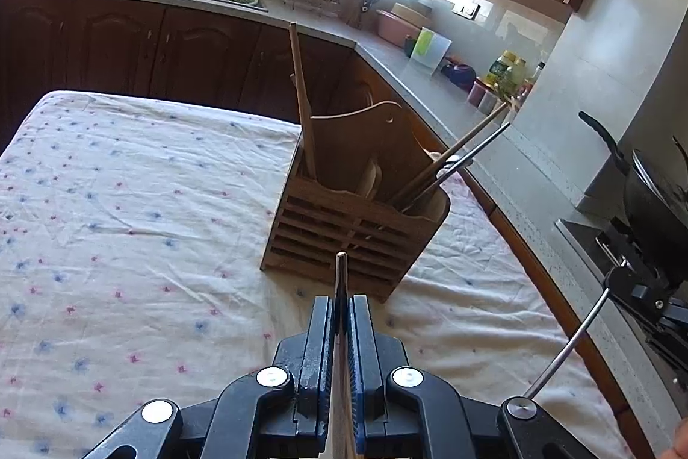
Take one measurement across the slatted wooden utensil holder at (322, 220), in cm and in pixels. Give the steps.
Physical size: about 14.7 cm
Edge pixels: (288, 174), (444, 218)
Size in the image = sqrt((444 - 288)^2 + (218 - 174)^2) = 162 px
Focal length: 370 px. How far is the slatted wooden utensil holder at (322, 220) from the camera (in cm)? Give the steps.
Distance from the camera = focal length * physical size / size in the image = 370 * 14.7 / 162 = 33.6 cm
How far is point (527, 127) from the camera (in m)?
0.967
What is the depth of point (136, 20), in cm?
102.3
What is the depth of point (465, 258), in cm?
52.5
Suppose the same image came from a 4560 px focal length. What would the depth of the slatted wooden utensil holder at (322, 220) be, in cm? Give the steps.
Distance from the camera = focal length * physical size / size in the image = 4560 * 14.7 / 162 = 413.8 cm
